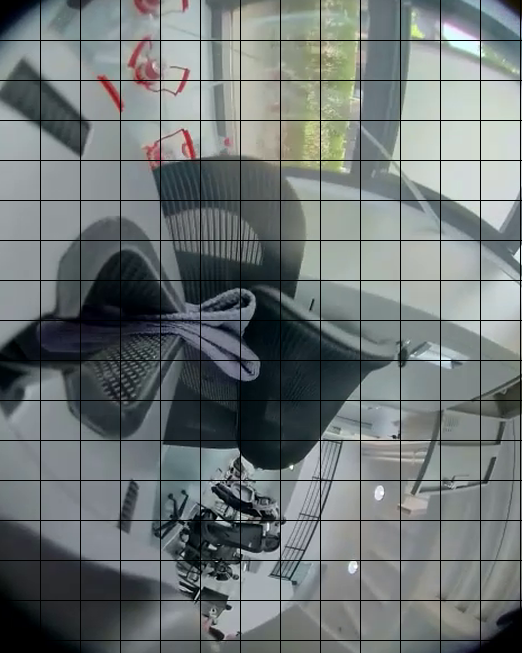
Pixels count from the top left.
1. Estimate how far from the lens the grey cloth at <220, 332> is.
approximately 0.109 meters
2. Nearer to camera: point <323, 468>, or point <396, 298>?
point <396, 298>
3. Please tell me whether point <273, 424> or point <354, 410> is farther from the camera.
point <354, 410>
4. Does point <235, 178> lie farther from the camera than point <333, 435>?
nope
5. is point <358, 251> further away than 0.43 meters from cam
nope
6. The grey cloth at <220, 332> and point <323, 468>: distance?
approximately 7.968 meters
